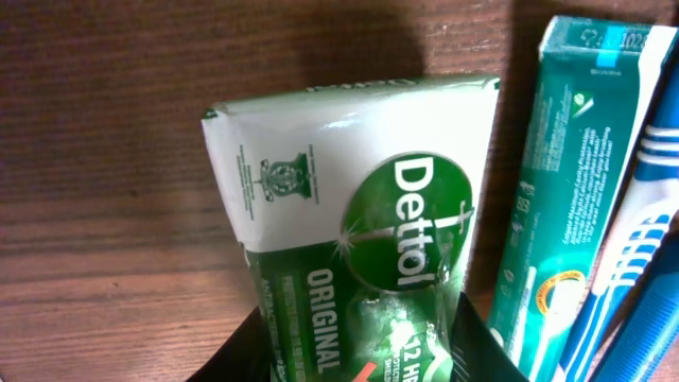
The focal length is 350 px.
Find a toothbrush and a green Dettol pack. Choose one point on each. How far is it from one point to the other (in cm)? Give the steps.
Toothbrush: pixel (649, 206), depth ≈ 8.8 cm
Green Dettol pack: pixel (347, 160), depth ≈ 5.7 cm
Offset in the image plane ≈ 7.9 cm
Depth offset = 8.8 - 5.7 = 3.1 cm
Straight-line distance = sqrt(offset in the image plane^2 + depth offset^2) = sqrt(7.9^2 + 3.1^2) = 8.5 cm
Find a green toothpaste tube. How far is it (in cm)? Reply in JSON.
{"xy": [602, 56], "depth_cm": 7.9}
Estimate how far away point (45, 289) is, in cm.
11.1
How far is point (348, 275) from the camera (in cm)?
6.4
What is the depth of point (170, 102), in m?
0.090
